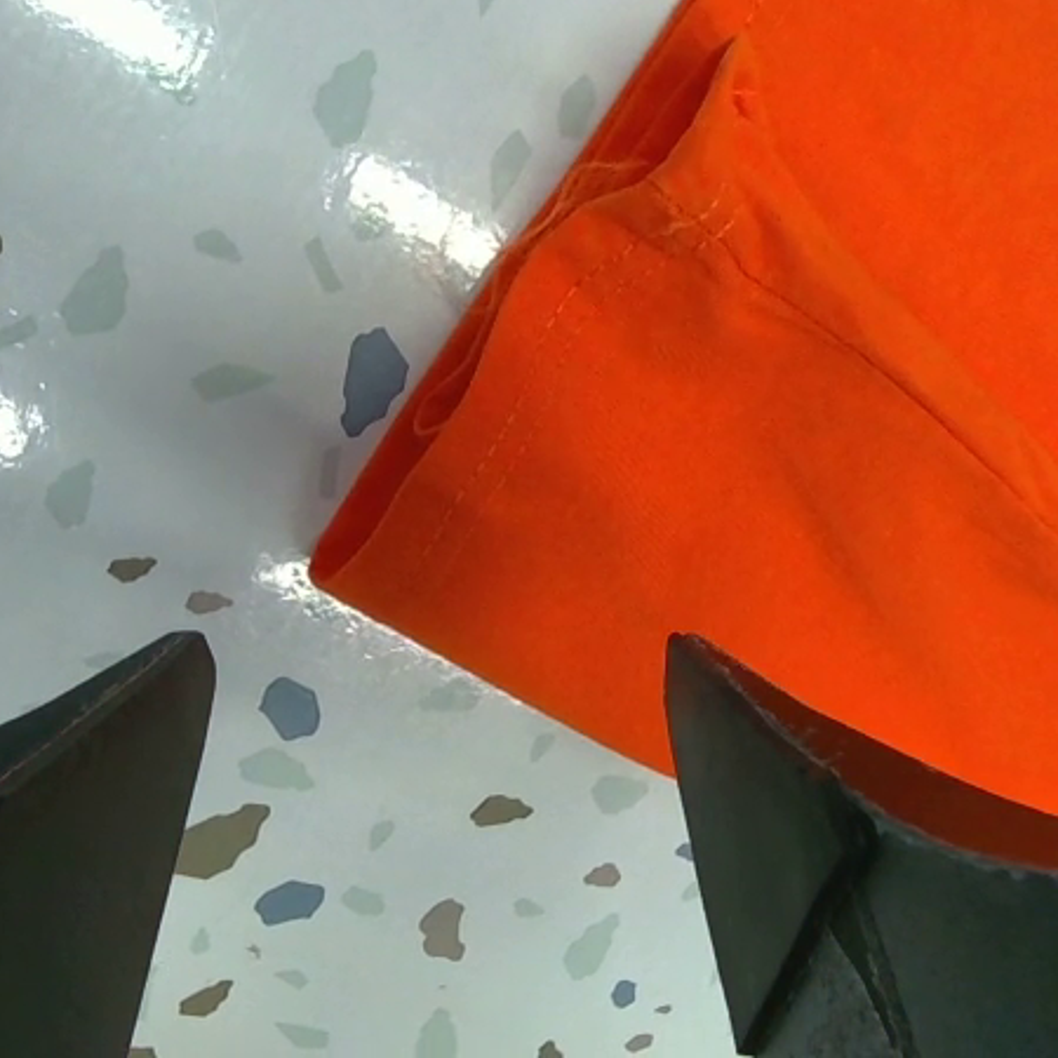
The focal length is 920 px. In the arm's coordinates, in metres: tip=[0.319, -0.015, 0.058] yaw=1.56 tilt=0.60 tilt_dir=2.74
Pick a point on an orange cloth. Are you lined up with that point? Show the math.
Orange cloth: pixel (833, 382)
Going straight down, the gripper lands at: (387, 557)
Error right in the image ≈ 0.105 m
Error up in the image ≈ 0.032 m
Image right, in the arm's axes = (cos(yaw), sin(yaw)) = (cos(1.56), sin(1.56)) = (0.011, 1.000)
Image up, in the arm's axes = (-sin(yaw), cos(yaw)) = (-1.000, 0.011)
Move = error right × image right + error up × image up = 0.105 × (0.011, 1.000) + 0.032 × (-1.000, 0.011) = (-0.031, 0.105) m
Target = tip + move = (0.319, -0.015) + (-0.031, 0.105) = (0.288, 0.090) m
Distance to move = √((-0.031)² + 0.105²) = 0.109 m
Lined up (within 0.02 m)? 0.109 ≥ 0.02, so no
